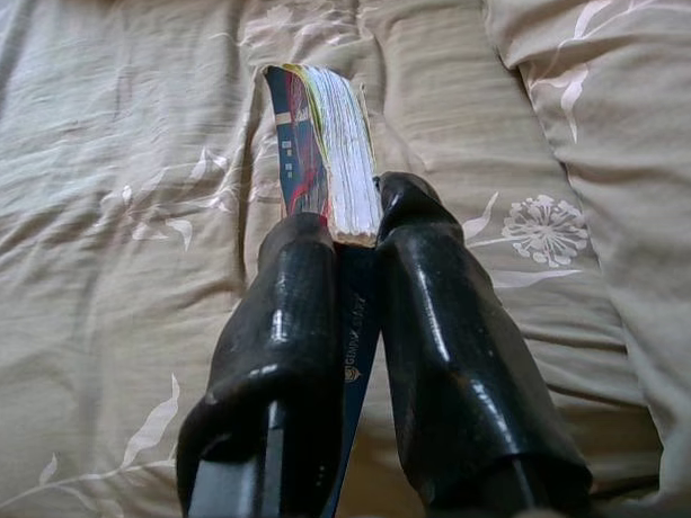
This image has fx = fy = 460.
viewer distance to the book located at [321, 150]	10.6 centimetres
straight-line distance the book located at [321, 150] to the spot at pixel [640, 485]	30.9 centimetres
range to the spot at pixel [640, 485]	28.1 centimetres
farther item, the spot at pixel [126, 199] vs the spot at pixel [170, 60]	the spot at pixel [170, 60]
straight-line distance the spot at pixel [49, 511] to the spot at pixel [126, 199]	25.3 centimetres
